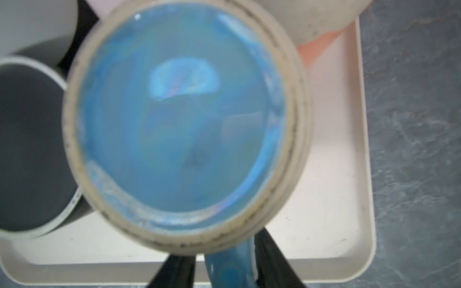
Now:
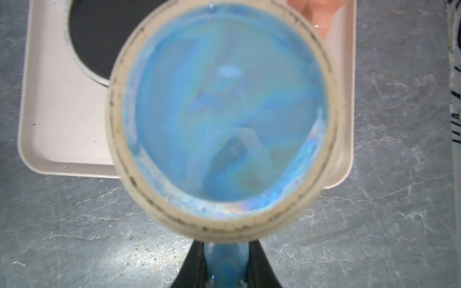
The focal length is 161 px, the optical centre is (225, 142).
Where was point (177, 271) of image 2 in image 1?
out of view
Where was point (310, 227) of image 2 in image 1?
out of view
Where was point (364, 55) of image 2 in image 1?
[379, 90]
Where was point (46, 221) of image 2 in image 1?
out of view
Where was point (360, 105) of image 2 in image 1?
[380, 159]
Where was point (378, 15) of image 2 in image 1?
[394, 30]
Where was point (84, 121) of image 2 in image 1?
hidden
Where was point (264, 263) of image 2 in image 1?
on the gripper
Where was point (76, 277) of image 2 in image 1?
out of view
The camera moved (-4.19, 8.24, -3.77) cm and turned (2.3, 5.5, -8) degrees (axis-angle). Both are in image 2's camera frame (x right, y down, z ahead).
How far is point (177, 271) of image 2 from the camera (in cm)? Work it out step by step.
Match in image 1: out of view, so can't triangulate
Estimated depth ~ 19.2 cm
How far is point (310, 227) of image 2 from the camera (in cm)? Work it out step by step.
Match in image 1: out of view, so can't triangulate
Estimated depth ~ 19.4 cm
